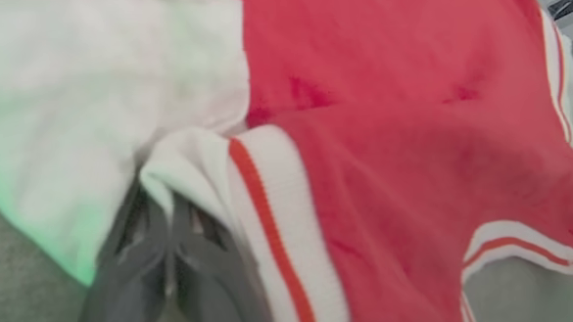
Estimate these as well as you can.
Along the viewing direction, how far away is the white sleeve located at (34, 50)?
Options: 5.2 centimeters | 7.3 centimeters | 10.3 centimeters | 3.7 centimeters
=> 7.3 centimeters
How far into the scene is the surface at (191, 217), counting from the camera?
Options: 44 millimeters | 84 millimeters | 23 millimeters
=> 84 millimeters
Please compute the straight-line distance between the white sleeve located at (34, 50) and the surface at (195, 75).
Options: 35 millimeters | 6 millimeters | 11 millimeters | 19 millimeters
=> 35 millimeters
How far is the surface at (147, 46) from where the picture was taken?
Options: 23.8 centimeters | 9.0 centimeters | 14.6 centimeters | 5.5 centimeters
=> 9.0 centimeters
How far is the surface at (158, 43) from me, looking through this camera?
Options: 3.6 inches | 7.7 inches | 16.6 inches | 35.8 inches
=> 3.6 inches
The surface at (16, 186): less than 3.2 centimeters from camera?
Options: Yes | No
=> No
